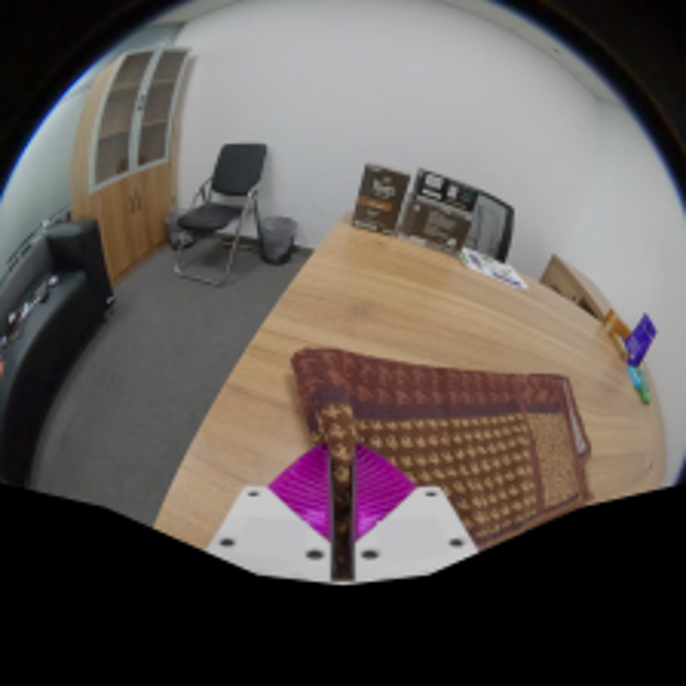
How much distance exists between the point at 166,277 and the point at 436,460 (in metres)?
1.850

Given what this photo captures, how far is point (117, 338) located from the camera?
40.26 inches

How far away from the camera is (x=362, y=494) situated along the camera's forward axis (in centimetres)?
9.7

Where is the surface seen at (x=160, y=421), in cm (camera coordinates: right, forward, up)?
(-70.5, 82.1, -30.5)

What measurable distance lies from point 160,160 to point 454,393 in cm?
218.1

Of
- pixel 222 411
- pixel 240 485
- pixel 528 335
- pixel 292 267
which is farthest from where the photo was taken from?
pixel 292 267

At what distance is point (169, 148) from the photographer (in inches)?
47.65

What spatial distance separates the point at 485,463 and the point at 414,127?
5.580ft

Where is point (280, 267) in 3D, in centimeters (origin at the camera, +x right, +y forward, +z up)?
(-42.6, 172.7, 49.9)

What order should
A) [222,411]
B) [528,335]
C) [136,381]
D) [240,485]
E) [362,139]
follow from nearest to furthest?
[240,485], [222,411], [528,335], [136,381], [362,139]

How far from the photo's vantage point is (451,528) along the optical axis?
0.068 metres

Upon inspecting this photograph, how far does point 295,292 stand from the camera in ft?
1.089

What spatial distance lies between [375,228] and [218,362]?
89.4 cm

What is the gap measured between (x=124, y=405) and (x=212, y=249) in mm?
1367

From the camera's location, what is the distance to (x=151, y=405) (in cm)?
85.3

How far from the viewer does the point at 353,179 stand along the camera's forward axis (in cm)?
144.6

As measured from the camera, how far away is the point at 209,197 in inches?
59.16

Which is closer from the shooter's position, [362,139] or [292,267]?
[362,139]

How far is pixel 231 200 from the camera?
1.613 meters

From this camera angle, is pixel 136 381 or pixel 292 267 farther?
pixel 292 267

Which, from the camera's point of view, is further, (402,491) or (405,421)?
(405,421)

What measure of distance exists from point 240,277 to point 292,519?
169.7 cm

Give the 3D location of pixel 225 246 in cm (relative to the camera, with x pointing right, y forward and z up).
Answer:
(-91.1, 183.1, 73.6)
